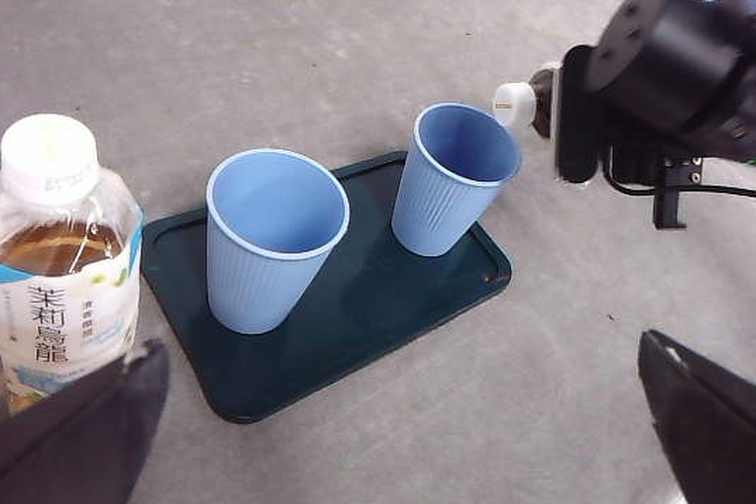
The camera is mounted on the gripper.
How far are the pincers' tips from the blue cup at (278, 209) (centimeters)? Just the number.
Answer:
31.5
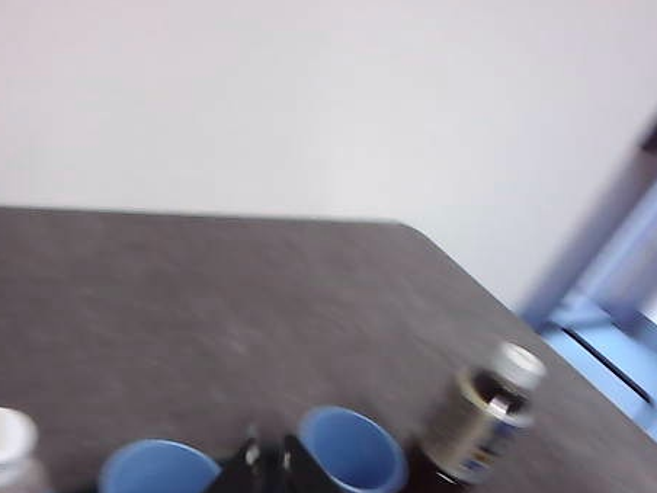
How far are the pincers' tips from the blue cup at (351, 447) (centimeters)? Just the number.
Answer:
43.9
